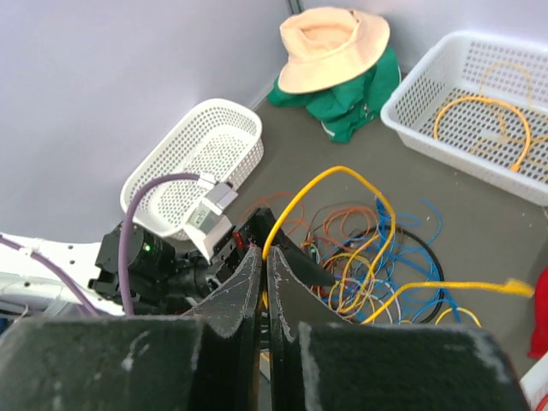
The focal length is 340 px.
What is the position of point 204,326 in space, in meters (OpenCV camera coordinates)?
(-0.007, 0.012, 0.035)

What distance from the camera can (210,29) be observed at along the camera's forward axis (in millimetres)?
776

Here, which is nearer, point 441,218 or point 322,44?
point 441,218

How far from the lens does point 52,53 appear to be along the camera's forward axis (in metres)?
0.592

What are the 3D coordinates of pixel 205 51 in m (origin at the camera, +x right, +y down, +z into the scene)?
(-0.164, -0.374, 0.796)

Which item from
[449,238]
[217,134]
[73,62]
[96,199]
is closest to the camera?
[449,238]

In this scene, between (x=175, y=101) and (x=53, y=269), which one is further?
(x=175, y=101)

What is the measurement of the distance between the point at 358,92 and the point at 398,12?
214 mm

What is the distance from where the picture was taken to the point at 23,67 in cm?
57.4

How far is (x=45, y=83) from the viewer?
0.607 m

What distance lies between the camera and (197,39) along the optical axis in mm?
768

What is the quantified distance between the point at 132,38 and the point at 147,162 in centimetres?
27.4

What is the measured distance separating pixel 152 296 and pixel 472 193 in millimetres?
561

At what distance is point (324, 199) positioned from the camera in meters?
0.701

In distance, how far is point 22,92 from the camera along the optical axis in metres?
0.589

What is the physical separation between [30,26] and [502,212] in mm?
859

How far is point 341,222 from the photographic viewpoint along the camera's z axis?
665 mm

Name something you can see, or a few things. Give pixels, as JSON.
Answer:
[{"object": "yellow cable", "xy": [337, 169]}]
